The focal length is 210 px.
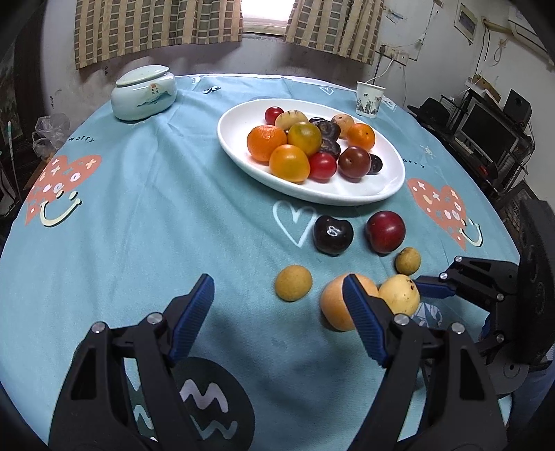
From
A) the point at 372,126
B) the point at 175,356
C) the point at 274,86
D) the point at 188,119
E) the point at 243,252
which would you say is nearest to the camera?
the point at 175,356

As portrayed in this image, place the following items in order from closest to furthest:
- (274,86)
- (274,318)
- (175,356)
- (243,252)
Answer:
1. (175,356)
2. (274,318)
3. (243,252)
4. (274,86)

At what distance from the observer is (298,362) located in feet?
0.398

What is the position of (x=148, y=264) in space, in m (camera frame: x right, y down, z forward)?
(-0.103, 0.036, 0.146)

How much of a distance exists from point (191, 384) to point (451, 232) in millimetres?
343

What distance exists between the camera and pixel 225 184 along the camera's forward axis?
21.6 cm

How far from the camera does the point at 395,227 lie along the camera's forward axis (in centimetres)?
17.3

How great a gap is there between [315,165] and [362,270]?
0.119 metres

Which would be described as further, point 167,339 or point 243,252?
point 243,252

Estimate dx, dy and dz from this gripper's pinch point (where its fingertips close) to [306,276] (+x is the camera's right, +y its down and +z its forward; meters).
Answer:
(0.021, 0.005, 0.016)

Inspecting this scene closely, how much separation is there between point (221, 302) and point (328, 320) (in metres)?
0.076

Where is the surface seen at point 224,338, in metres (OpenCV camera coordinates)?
(-0.036, 0.080, 0.125)

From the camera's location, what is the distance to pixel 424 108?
3.038 feet

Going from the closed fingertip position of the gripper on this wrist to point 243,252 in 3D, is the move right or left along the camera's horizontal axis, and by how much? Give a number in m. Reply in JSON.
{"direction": "left", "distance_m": 0.027}

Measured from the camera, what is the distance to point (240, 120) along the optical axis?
0.918 feet

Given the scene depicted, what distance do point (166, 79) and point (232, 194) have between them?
0.935 ft

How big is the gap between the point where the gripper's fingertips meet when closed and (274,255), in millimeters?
42

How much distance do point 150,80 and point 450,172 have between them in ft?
2.013

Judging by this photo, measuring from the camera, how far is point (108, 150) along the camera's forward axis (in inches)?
8.92

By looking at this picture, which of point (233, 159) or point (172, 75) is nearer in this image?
point (233, 159)

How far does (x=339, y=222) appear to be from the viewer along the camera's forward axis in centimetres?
17.8

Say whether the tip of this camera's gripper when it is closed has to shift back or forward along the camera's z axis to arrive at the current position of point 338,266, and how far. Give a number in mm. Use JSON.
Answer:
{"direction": "forward", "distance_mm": 46}

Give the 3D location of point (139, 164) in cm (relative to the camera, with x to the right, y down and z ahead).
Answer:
(-16.8, -6.7, 21.4)

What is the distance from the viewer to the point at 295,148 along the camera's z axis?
205 millimetres

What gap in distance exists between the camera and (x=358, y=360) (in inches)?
4.90

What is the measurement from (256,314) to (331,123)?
26.3 cm

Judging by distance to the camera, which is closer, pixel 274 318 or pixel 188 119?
pixel 274 318
